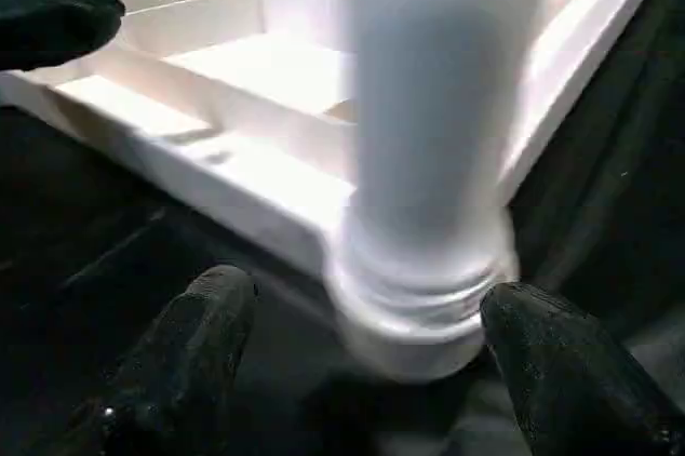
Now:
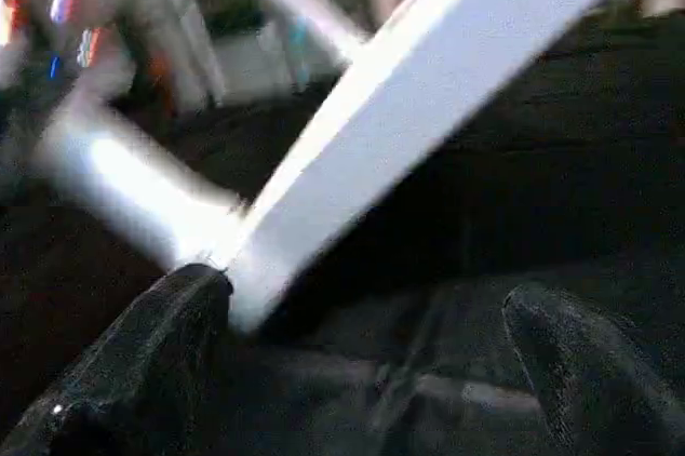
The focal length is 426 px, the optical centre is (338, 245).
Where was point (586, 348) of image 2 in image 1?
on the gripper
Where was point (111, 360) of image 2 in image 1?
on the gripper
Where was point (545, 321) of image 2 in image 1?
on the gripper
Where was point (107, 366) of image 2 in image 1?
on the gripper
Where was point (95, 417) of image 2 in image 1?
on the gripper
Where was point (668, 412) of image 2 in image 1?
on the gripper
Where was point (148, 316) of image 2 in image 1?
on the gripper
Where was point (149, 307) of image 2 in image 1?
on the gripper
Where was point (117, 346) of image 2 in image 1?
on the gripper
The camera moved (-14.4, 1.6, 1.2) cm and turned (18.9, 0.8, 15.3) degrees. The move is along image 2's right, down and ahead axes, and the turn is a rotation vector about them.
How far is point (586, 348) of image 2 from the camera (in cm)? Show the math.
Same point in image 1: it moves with the camera, so can't triangulate
Depth: about 7.2 cm
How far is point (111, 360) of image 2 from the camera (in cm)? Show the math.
Same point in image 1: it moves with the camera, so can't triangulate
Depth: about 6.3 cm
